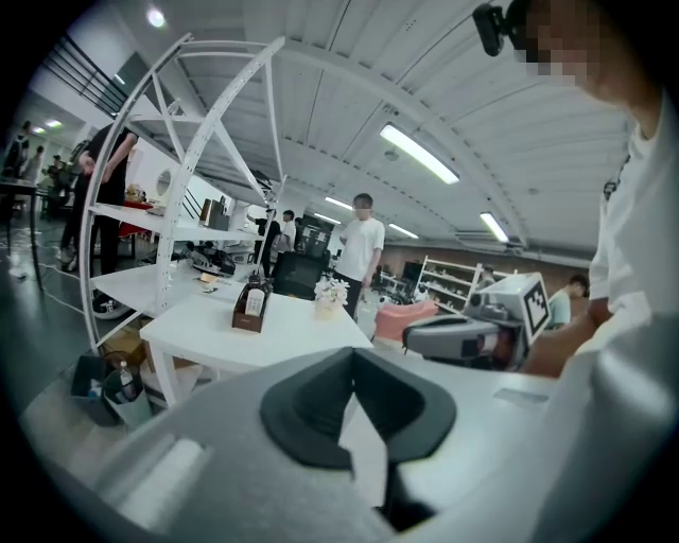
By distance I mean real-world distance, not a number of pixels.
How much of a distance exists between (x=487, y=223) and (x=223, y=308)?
3.679 meters

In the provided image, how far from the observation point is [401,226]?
492.0 cm

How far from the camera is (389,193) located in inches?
129.27

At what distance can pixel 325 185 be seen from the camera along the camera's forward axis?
4243 millimetres

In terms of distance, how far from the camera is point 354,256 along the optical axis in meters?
1.583

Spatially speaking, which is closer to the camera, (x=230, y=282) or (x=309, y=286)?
(x=230, y=282)

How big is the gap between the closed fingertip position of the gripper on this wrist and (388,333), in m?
1.990

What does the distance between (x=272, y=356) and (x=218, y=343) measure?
6.56 inches

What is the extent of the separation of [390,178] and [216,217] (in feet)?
10.446

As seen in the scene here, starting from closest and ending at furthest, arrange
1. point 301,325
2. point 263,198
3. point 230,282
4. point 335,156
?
point 301,325 < point 230,282 < point 263,198 < point 335,156

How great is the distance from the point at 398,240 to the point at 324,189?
312.1cm

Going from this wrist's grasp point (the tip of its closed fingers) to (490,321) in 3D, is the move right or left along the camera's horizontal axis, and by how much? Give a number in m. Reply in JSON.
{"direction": "right", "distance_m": 0.159}

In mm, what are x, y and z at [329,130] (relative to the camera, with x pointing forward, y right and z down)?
(2050, -271, -2169)

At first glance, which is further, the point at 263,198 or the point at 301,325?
the point at 263,198

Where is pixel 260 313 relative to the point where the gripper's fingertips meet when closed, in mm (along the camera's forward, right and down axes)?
(395, -306, 102)

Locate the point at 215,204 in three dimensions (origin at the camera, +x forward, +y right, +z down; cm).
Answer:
(74.7, -76.6, -37.9)

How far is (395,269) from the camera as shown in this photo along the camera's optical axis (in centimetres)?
546.2

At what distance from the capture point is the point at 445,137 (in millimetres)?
1383

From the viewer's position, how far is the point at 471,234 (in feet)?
11.931

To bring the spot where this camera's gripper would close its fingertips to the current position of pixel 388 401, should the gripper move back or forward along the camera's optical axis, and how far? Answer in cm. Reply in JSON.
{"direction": "back", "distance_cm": 4.2}

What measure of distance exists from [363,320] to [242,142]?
3200 millimetres

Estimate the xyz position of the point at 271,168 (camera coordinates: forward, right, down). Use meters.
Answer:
(1.627, -0.904, -1.207)

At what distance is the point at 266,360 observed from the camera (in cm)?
38.9

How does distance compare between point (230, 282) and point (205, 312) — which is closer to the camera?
point (205, 312)

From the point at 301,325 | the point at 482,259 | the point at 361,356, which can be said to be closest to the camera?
the point at 361,356

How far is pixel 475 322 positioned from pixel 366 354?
0.149 metres

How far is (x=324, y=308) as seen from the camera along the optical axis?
0.858 m
